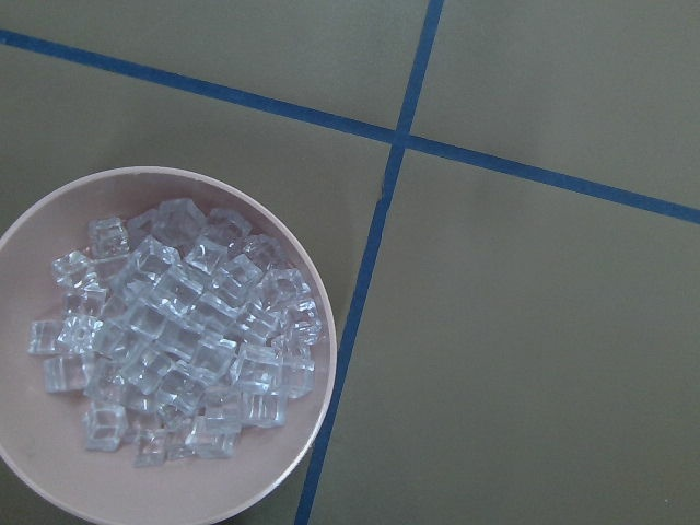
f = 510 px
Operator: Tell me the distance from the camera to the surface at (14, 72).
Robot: about 36 cm
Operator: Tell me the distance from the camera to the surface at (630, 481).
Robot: about 38 cm
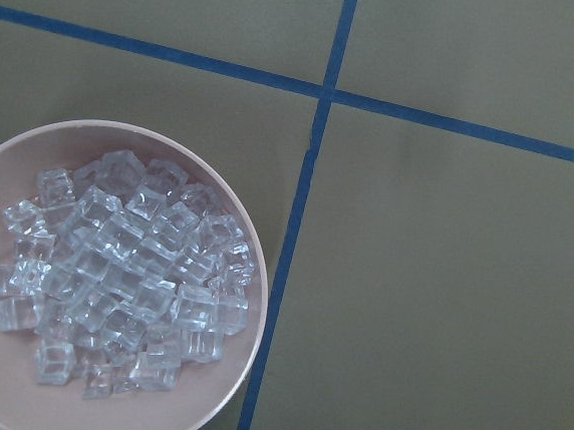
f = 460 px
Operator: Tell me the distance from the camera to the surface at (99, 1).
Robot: about 35 cm
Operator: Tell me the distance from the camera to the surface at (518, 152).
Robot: about 37 cm
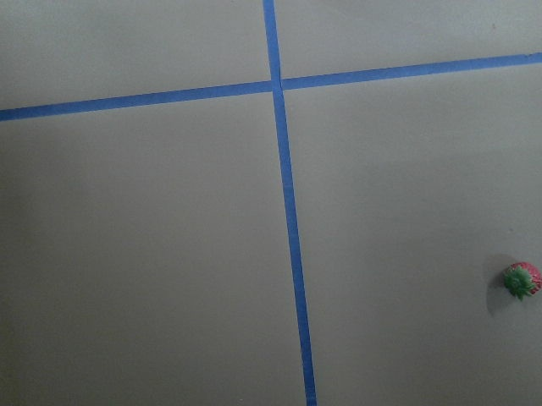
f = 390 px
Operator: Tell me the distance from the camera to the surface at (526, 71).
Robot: about 37 cm
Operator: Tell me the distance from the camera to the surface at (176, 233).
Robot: about 37 cm
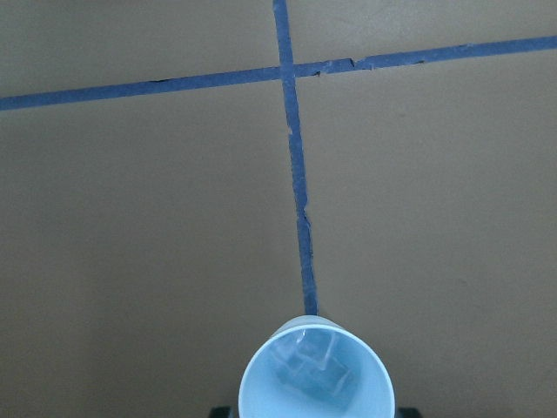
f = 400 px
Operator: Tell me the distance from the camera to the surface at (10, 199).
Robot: about 30 cm
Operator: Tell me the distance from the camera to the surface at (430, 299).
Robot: about 28 cm
